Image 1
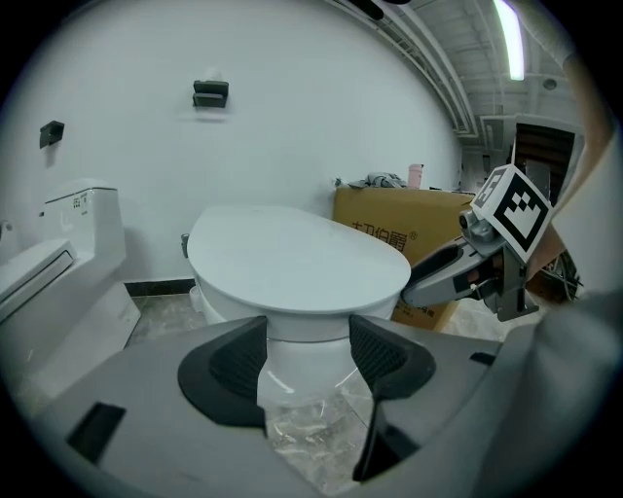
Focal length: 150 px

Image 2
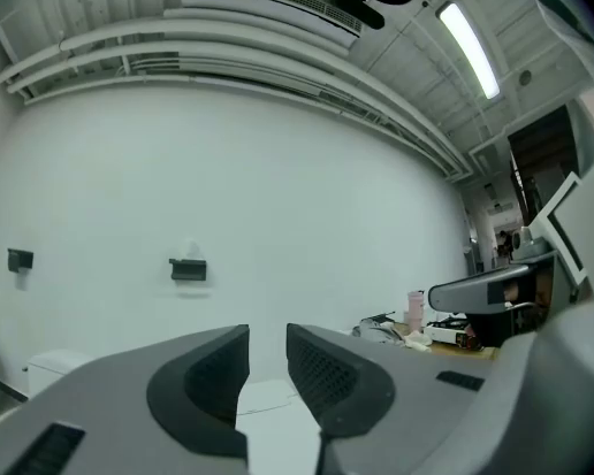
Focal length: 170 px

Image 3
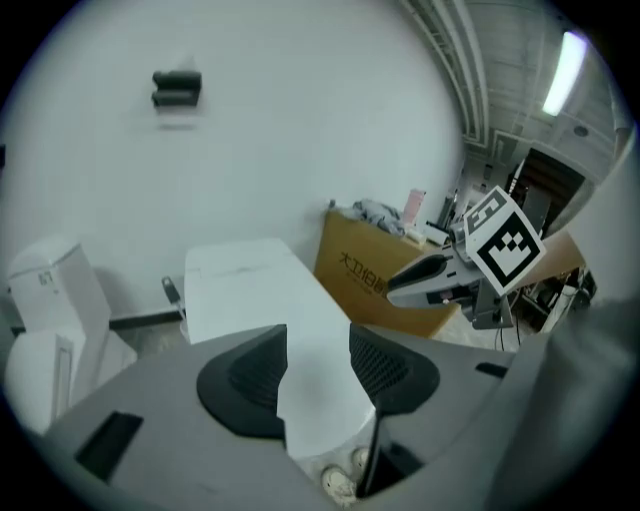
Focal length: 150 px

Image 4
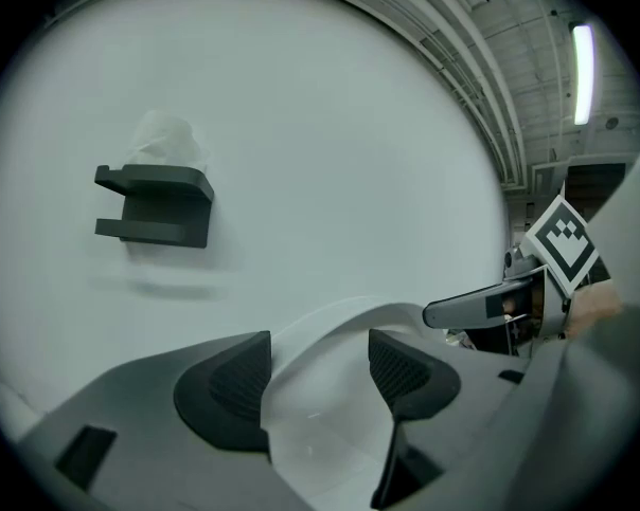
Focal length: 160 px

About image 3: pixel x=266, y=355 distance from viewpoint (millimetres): 69
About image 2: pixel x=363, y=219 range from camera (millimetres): 1380
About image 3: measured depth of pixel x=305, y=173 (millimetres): 726
